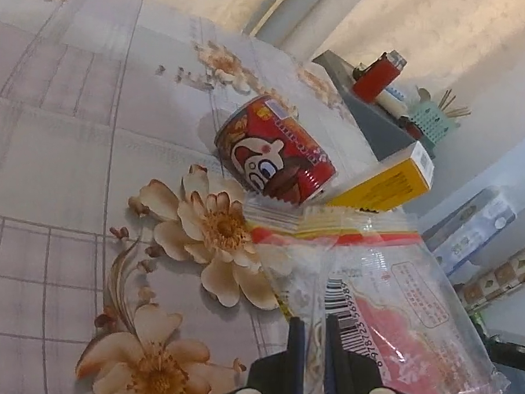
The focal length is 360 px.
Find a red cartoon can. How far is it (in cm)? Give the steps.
Position in the image: (263, 145)
Endpoints: (233, 115), (313, 196)
Size in pixels = sqrt((313 - 233)^2 + (196 - 115)^2) = 114 px
True size ≈ 9.2 cm
Depth = focal length * true size / size in pixels = 360 * 9.2 / 114 = 29.1 cm
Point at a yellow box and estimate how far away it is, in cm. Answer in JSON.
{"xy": [398, 179], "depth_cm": 25.8}
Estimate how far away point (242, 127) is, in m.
0.268
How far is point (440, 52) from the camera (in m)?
1.194
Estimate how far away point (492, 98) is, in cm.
123.8
